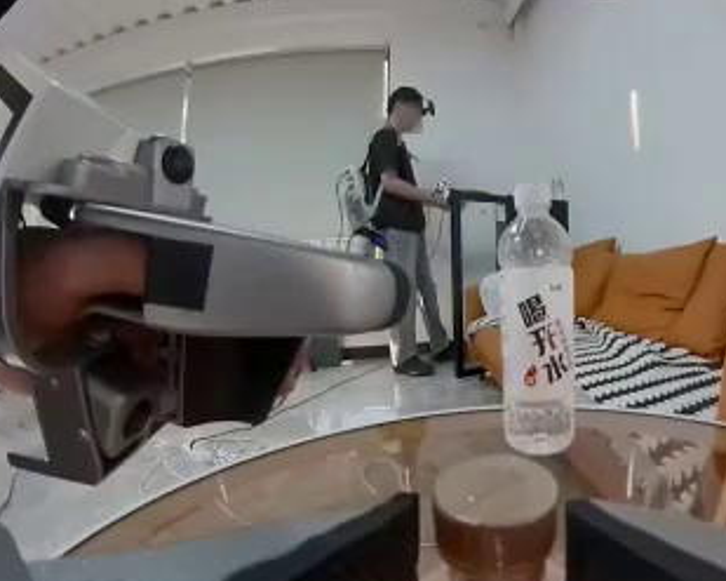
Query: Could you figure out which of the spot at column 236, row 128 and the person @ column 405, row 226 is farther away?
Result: The spot at column 236, row 128.
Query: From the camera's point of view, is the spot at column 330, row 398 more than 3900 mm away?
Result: No.
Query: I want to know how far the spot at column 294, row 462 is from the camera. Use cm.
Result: Approx. 33 cm.
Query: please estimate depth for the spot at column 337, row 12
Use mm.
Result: Approx. 2695 mm.
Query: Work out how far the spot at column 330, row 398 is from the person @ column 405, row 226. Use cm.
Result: Approx. 111 cm.
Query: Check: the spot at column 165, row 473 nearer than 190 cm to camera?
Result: Yes.
